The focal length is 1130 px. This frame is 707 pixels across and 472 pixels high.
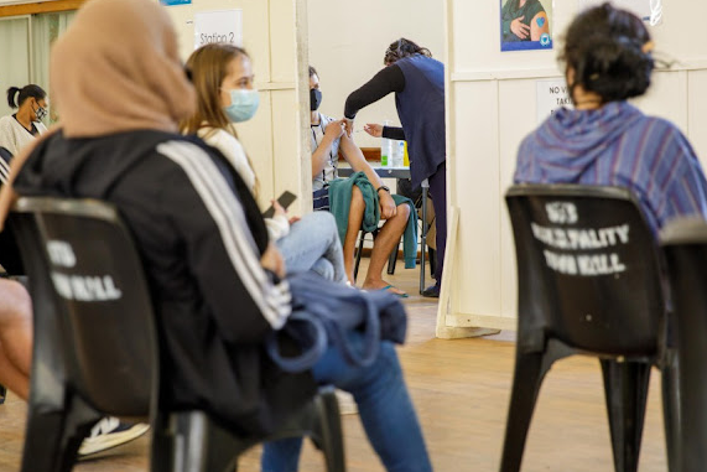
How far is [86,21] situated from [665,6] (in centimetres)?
320

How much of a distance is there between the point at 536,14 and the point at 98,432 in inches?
109

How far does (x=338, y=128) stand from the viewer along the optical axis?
6.92 m

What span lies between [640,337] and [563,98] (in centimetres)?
272

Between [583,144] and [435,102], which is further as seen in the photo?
[435,102]

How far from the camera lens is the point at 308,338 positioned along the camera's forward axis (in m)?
2.06

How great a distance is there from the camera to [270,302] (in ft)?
6.40

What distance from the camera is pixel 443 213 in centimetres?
632

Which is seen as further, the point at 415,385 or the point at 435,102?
the point at 435,102

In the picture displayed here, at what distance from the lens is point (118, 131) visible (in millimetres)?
2040

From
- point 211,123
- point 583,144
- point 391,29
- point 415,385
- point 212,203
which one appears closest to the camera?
point 212,203

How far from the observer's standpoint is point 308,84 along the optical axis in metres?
6.05

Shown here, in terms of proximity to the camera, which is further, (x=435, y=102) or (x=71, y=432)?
(x=435, y=102)

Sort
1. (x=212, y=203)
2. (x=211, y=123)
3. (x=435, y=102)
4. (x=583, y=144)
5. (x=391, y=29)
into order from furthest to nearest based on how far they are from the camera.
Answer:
(x=391, y=29) > (x=435, y=102) > (x=211, y=123) > (x=583, y=144) > (x=212, y=203)

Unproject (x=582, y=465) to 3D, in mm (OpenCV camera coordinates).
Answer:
(663, 663, 3285)

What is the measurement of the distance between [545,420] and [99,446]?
1.47 meters

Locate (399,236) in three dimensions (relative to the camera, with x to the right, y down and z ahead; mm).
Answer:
(295, 0, 7283)

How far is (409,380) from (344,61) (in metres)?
5.81

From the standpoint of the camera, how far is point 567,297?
254 cm

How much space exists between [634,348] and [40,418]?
1.25m

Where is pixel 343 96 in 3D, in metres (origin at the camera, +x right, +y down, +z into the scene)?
(-0.09, -1.22, 9.88)

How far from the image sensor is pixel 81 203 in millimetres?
1902

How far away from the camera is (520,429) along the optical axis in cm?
277
